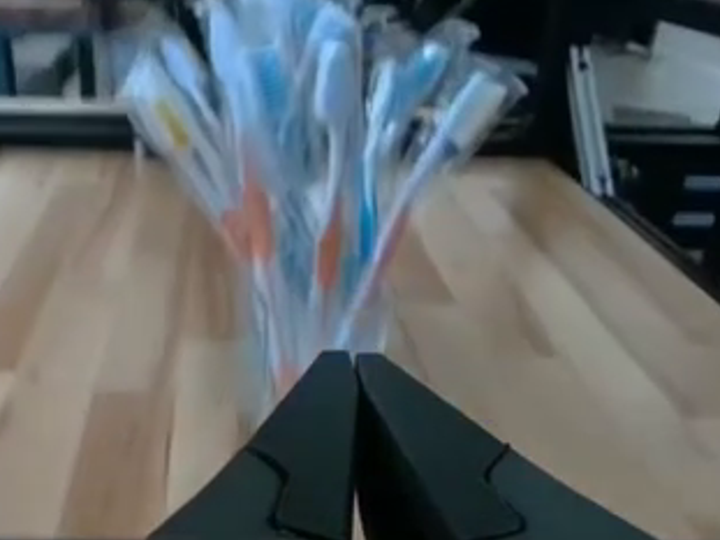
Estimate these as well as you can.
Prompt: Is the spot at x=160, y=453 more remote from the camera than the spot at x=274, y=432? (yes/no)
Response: yes

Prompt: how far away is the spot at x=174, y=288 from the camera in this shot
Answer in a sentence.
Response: Relative to the camera, the spot at x=174, y=288 sits at a depth of 0.447 meters.

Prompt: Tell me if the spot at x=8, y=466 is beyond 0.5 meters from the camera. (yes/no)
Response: no

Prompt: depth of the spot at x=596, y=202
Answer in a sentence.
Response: The camera is separated from the spot at x=596, y=202 by 0.594 meters.

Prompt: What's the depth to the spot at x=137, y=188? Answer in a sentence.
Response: The spot at x=137, y=188 has a depth from the camera of 0.583 meters.

